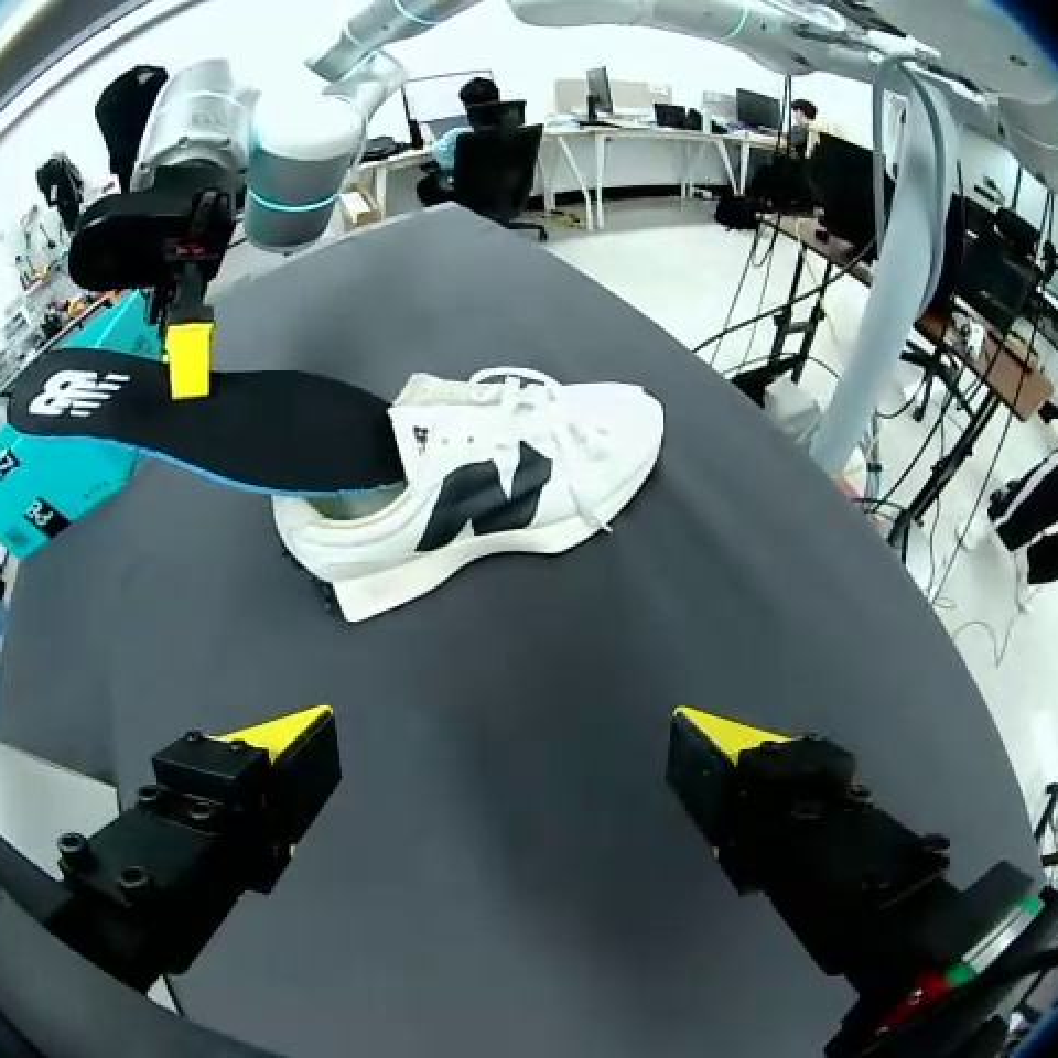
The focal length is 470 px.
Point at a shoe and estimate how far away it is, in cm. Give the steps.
Position in the image: (521, 461)
Opposite edges: (440, 380), (498, 551)
Size in pixels = sqrt((498 - 440)**2 + (551 - 380)**2) = 181 px
Real size ~ 12.1 cm
Distance from the camera = focal length * real size / size in pixels = 470 * 12.1 / 181 = 31.4 cm
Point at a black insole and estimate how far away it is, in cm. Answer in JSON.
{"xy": [272, 430], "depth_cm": 22.4}
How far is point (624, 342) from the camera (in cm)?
47.0
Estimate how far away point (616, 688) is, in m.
0.270
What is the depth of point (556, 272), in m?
0.594
